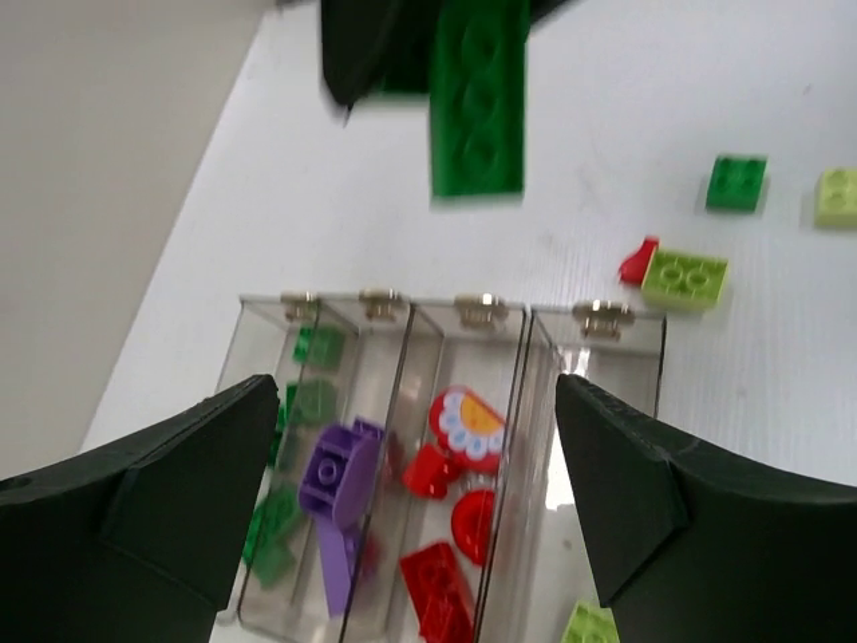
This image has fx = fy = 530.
1. Hand placement for shoving the green brick @ (686, 281) toward the gripper: left or right side of it, from the camera's view?
right
2. If the green brick @ (686, 281) is dragged toward the dark green lego @ (477, 87), which side of the green brick @ (686, 281) trails, left or right?
right
